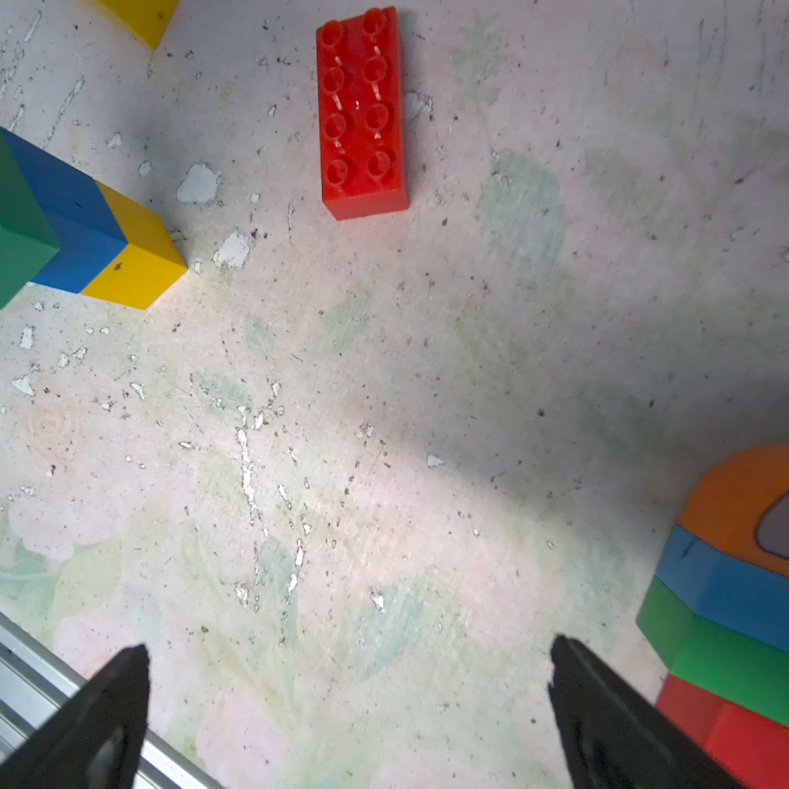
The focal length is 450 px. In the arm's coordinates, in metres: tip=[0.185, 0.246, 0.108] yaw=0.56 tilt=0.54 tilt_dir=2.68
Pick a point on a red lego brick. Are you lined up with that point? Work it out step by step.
Red lego brick: at (357, 45)
Spot straight below the gripper: (410, 536)
Gap right in the picture ≈ -0.019 m
Gap up in the picture ≈ 0.179 m
Picture right, in the arm's axes = (cos(yaw), sin(yaw)) = (cos(0.56), sin(0.56)) = (0.847, 0.531)
Picture up, in the arm's axes = (-sin(yaw), cos(yaw)) = (-0.531, 0.847)
Move = gap right × picture right + gap up × picture up = -0.019 × (0.847, 0.531) + 0.179 × (-0.531, 0.847) = (-0.111, 0.142) m
Goal = tip + move = (0.185, 0.246) + (-0.111, 0.142) = (0.074, 0.388) m
Length of the move = √((-0.111)² + 0.142²) = 0.180 m
Lined up (within 0.02 m)? 0.180 ≥ 0.02, so no
